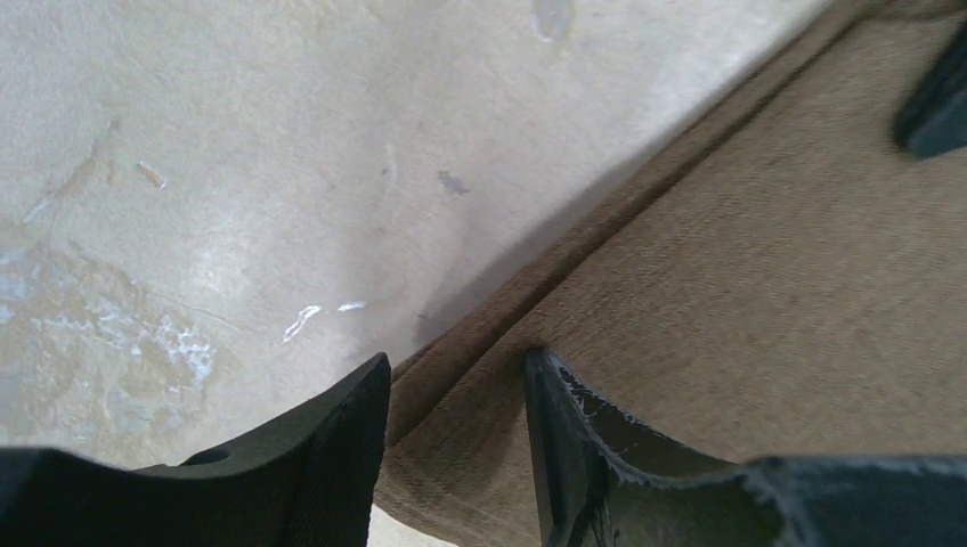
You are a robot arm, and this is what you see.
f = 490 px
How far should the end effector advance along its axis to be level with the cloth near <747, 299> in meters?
Looks like 0.028 m.

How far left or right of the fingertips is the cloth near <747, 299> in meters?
I'd say 0.097 m right.

